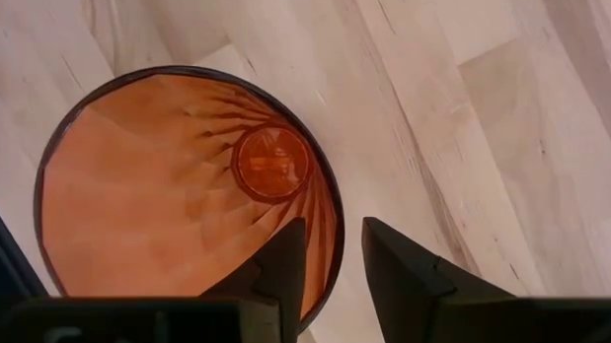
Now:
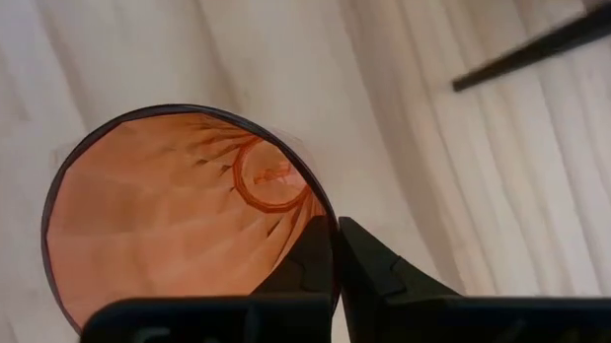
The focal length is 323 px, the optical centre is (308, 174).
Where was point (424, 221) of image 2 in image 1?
[571, 27]
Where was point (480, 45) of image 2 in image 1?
out of view
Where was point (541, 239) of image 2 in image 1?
out of view
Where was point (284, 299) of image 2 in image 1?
on the gripper
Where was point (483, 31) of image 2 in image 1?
out of view
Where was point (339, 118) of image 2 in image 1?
out of view
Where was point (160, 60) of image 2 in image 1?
out of view
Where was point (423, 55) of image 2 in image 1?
out of view
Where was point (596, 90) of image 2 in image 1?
out of view
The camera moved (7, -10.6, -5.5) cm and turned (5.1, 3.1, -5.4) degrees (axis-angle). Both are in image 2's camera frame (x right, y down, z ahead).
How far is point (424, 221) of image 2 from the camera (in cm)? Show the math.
Match in image 1: (571, 27)
Lens distortion: small
With the camera's turn undone = (571, 27) rotated by (-5.1, -3.1, 5.4) degrees = (546, 88)
Parallax in y = 88 - 221 = -133 px
Pixels from centre = 88 - 174 = -86 px
Depth = (focal length · move down - pixels from centre · move ahead) / parallax = (323 · (-10.6) - (-86) · (-5.5)) / (-133) = (-3423.8 - 473) / (-133) = -3896.8 / (-133) = 29.3 cm
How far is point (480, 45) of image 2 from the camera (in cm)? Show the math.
Match in image 1: out of view, so can't triangulate
Depth ≈ 27.7 cm
